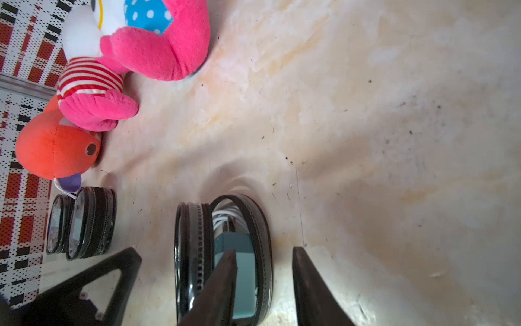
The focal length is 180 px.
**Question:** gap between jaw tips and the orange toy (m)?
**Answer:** 0.380

